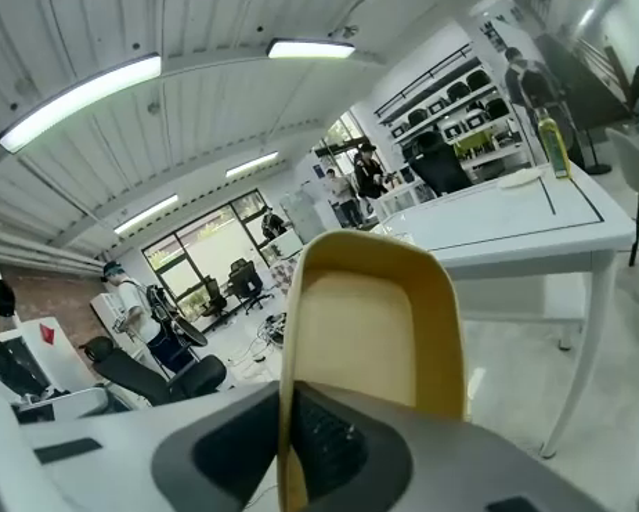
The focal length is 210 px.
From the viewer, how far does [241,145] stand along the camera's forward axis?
3.518 m

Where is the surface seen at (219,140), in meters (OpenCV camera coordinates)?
(-1.604, -1.980, 3.026)

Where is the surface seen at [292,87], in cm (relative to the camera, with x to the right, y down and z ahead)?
(-33.2, -266.2, 283.2)

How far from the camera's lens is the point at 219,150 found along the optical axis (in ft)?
10.710

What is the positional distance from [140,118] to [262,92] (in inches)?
66.96

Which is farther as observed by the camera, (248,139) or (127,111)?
(248,139)

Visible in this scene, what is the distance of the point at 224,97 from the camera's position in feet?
7.212

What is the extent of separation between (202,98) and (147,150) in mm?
987

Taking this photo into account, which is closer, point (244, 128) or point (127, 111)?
point (127, 111)

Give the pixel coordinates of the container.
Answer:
(368, 317)

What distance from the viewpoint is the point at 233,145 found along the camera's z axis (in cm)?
341.9

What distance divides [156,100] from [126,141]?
24.82 inches

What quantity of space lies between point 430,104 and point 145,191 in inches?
178.90

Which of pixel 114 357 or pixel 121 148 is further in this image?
pixel 121 148

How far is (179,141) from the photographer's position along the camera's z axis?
2.369 m

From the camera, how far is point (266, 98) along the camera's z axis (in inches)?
108.22

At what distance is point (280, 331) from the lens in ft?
6.970

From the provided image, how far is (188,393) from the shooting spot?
947mm
